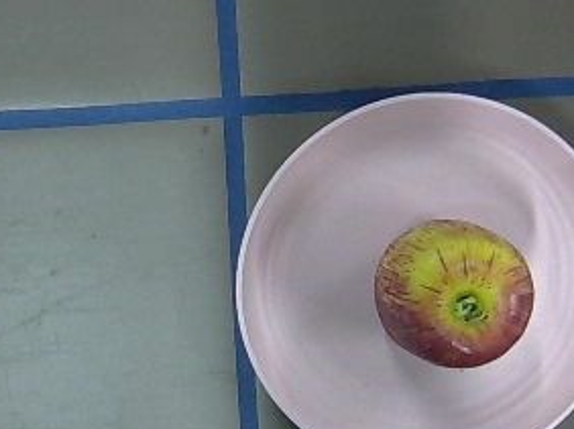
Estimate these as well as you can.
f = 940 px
Q: which is wider irl, the apple or the plate at (324, 350)? Answer in JSON.
A: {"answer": "plate"}
Q: Look at the plate at (324, 350): is the apple to its left or its right in the photo? Answer in JSON.
A: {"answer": "right"}
